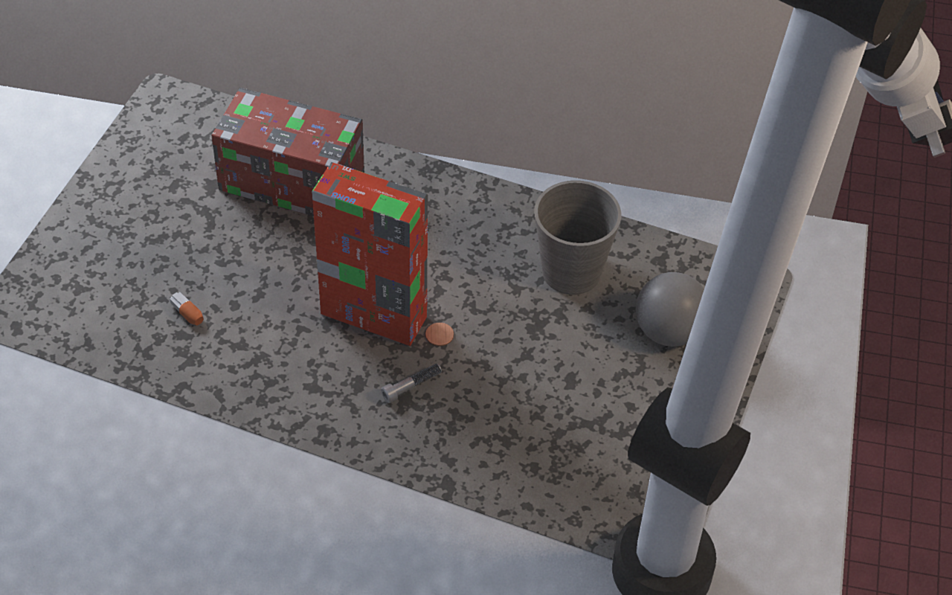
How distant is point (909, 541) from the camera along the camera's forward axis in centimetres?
241.8

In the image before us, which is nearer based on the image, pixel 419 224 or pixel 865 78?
pixel 865 78

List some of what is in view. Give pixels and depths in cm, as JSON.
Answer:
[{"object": "coin", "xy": [439, 334], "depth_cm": 159.0}]

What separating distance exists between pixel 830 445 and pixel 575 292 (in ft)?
0.890

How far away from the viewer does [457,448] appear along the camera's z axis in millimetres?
1516

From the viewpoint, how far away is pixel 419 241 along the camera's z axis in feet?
4.906

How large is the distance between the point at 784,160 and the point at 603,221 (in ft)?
1.704

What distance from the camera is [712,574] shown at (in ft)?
4.629

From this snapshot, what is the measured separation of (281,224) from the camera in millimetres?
1670

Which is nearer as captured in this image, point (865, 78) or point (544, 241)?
point (865, 78)

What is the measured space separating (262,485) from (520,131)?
807mm

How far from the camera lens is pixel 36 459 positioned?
1499 mm

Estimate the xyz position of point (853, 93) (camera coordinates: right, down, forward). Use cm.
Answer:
(43.3, -23.4, 201.6)

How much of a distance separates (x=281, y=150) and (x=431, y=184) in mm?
162

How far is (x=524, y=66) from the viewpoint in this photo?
208.3cm

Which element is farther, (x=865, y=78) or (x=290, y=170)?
(x=290, y=170)

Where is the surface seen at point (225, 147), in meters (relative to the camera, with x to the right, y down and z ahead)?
(-0.234, -0.140, 1.641)

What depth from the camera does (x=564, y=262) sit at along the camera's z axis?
1.580m
